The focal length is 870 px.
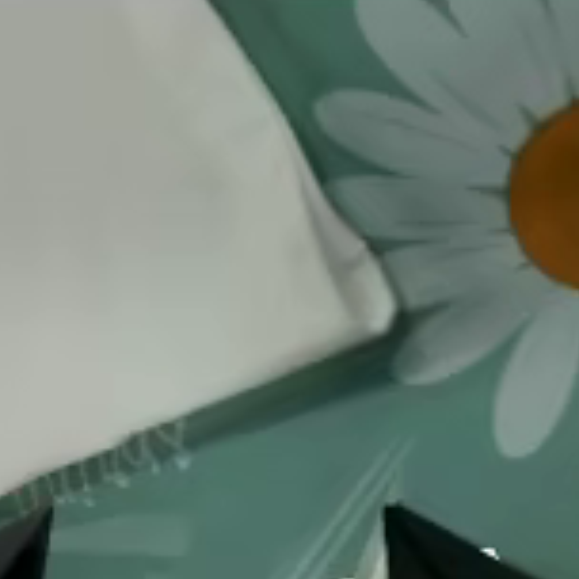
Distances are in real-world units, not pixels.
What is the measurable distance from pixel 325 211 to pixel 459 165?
0.03 metres

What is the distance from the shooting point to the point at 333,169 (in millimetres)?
209

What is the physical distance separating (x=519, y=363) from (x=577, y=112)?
0.190ft

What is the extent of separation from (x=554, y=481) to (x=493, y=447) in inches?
0.63

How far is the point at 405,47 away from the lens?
191 mm

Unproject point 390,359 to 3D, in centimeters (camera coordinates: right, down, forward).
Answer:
(2.5, 1.8, 22.1)

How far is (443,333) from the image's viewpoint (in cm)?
21.2

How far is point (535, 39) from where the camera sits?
17.8 cm

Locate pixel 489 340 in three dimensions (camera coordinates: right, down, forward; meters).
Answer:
(0.046, 0.012, 0.207)

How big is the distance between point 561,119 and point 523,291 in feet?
0.12

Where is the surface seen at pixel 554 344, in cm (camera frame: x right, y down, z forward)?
(5.9, 1.3, 20.1)

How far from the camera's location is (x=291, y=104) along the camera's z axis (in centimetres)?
20.7

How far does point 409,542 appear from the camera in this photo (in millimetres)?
176

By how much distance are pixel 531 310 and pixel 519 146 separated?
0.04 meters

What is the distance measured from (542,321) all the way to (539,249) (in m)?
0.02

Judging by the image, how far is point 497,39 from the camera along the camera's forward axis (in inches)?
7.14

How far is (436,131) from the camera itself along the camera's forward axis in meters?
0.20

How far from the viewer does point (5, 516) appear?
1.046 feet
